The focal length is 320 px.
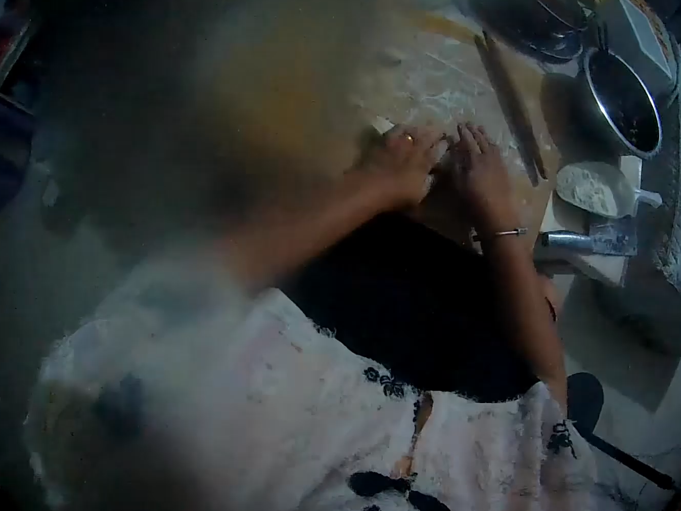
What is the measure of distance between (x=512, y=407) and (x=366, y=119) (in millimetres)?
384

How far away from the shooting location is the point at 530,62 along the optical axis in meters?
0.448

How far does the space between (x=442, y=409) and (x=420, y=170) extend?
0.919ft

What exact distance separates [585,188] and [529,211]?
138mm

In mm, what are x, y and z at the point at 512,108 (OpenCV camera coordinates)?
(279, -243, 422)

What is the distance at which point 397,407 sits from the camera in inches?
7.06

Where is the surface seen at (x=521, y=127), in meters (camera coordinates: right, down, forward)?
(0.291, -0.208, 0.419)

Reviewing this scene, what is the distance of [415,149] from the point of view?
0.375 meters

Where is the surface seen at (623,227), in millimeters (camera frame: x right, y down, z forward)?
(558, -52, 434)

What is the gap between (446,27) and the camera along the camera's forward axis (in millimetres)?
429

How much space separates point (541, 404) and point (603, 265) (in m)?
0.413

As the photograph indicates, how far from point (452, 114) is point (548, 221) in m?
0.232

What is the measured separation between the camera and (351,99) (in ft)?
1.347

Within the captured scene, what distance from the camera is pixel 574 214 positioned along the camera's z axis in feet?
1.413

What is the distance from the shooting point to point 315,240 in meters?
0.322

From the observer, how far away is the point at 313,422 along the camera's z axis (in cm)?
14.9

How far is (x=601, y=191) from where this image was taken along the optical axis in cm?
41.1
